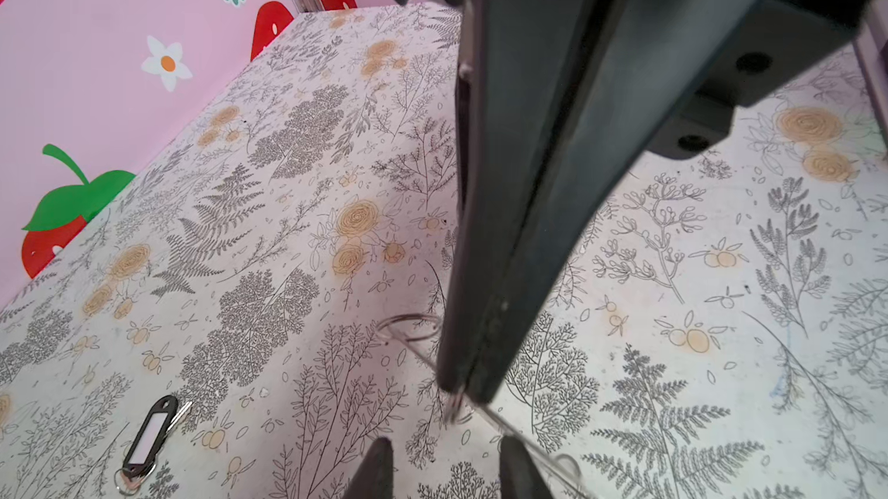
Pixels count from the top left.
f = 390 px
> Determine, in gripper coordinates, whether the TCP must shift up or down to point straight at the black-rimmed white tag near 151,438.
down
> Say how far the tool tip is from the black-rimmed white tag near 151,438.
~27.4 centimetres
